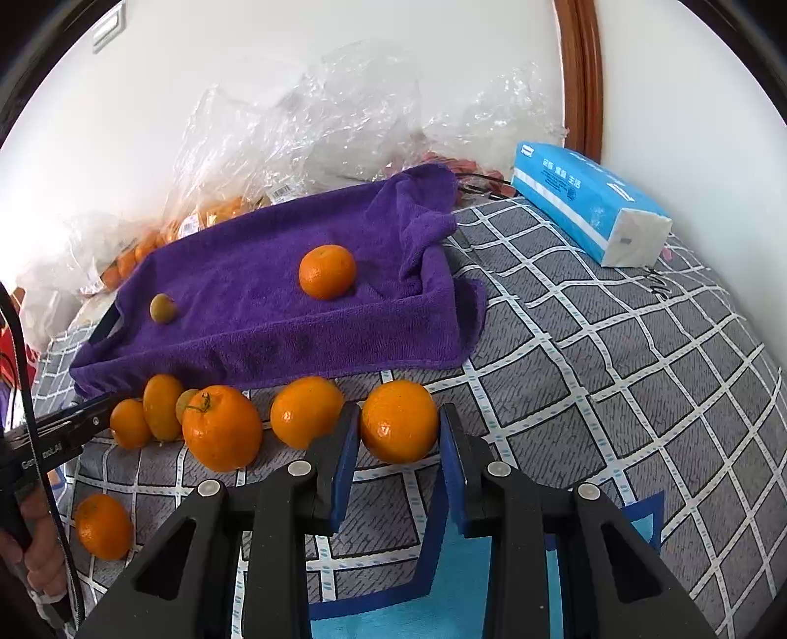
In reality, the orange near (x=400, y=422) is 3 cm wide.
Between the blue tissue pack and the grid cloth, the object deeper in the scene is the blue tissue pack.
